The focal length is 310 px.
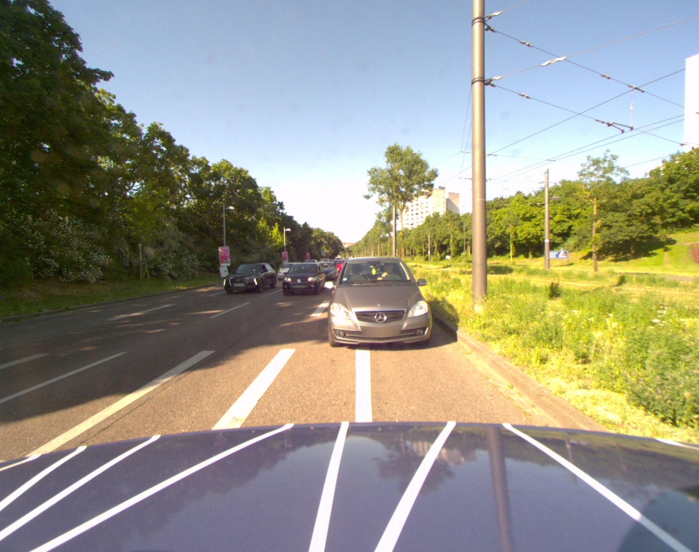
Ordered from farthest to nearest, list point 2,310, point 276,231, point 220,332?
point 276,231 → point 2,310 → point 220,332

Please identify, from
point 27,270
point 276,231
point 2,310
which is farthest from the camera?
point 276,231

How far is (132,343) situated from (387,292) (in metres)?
5.69

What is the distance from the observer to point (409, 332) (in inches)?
196

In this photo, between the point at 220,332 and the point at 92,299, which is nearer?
the point at 220,332

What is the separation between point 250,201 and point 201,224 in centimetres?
499

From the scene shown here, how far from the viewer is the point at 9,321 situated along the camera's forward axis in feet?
30.7

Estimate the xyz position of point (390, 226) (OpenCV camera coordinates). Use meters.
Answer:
(4.05, -4.97, 31.05)

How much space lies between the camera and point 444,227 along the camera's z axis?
172ft

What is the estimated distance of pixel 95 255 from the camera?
1717cm

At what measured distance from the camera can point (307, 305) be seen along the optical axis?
11746 mm

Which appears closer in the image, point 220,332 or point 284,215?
point 220,332

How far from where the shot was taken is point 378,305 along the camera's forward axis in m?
5.43

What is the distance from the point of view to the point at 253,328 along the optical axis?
7.98m

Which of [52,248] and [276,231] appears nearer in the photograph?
[52,248]

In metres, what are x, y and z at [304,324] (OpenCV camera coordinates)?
(-1.20, 1.27, 8.32)

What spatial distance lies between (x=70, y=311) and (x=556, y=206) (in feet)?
185

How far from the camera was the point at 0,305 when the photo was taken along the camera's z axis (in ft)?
37.1

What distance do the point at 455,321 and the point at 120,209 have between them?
2614 centimetres

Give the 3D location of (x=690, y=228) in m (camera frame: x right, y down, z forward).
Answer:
(39.41, -5.57, 36.75)

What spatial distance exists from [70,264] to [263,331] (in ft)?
46.6

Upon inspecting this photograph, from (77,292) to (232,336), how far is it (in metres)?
13.0

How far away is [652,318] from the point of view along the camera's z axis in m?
6.75
